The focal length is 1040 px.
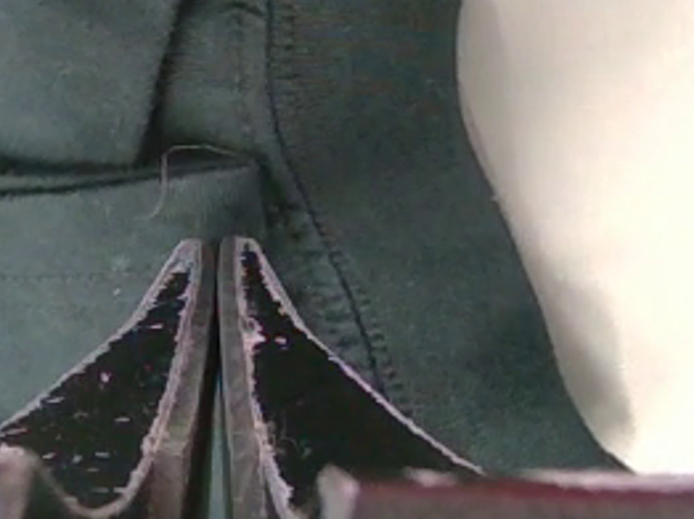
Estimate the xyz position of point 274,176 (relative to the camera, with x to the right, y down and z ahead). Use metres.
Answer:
(-0.011, -0.012, 0.148)

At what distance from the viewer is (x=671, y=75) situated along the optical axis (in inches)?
5.37

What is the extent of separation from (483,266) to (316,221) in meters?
0.03

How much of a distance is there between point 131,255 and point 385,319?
0.04 metres

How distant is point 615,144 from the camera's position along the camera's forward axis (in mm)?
143

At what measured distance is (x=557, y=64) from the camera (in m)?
0.14

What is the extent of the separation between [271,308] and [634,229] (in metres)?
0.06

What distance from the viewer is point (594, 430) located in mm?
165

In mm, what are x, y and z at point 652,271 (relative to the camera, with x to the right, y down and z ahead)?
(42, 1, 150)

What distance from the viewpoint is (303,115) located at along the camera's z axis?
0.14 m

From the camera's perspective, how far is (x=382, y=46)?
0.459 feet

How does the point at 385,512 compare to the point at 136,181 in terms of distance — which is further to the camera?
the point at 136,181

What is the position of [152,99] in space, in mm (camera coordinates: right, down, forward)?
(-28, -23, 146)

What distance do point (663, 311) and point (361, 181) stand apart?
0.05 m

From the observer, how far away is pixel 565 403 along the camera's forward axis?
0.523ft

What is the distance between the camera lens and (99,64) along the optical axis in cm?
14.3

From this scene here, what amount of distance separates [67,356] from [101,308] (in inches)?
0.52

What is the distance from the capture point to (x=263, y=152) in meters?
0.15

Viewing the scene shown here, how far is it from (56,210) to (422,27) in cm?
6.1
